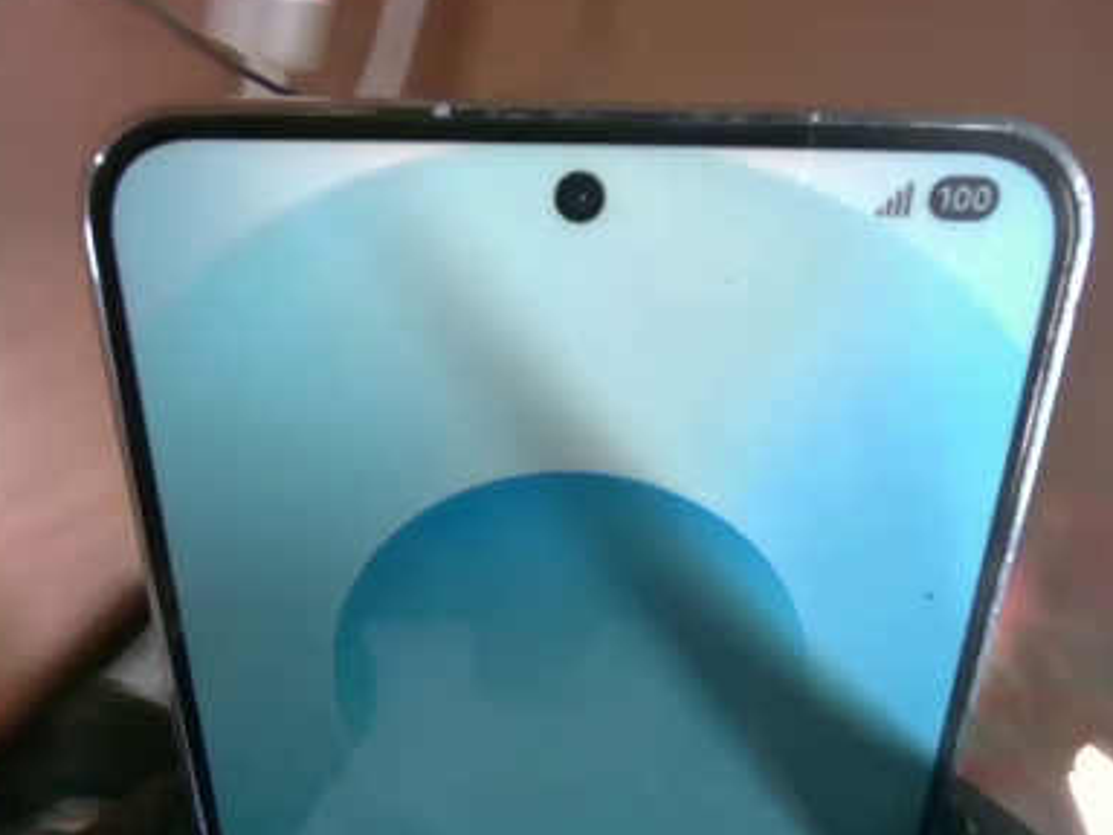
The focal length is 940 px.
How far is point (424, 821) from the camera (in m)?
0.09
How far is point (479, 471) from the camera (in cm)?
7.7
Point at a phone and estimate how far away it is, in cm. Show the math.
Pixel: (584, 378)
Opposite edges: (149, 553), (1010, 553)
Apparent size = 1010 - 149 = 861 px
Real size ≈ 7.3 cm
Depth = focal length · real size / apparent size = 940 · 7.3 / 861 = 8.0 cm
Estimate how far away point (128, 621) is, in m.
0.57
